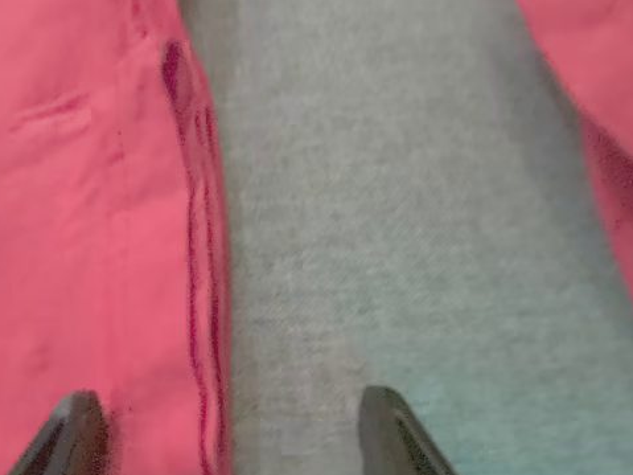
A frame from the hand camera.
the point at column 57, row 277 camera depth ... 116 mm
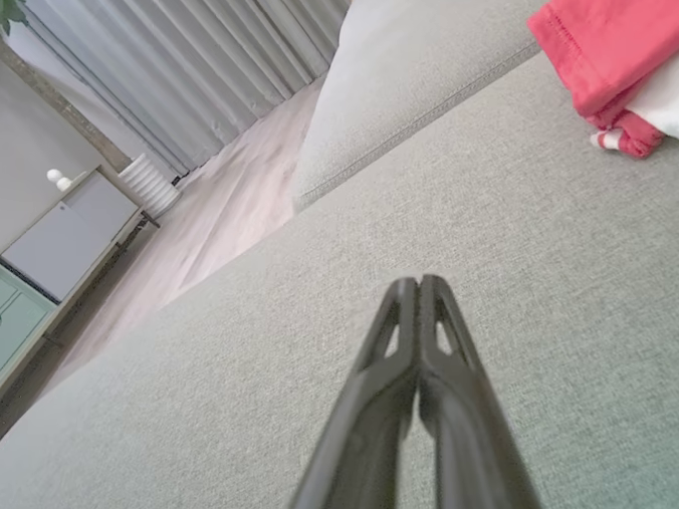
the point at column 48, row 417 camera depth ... 530 mm
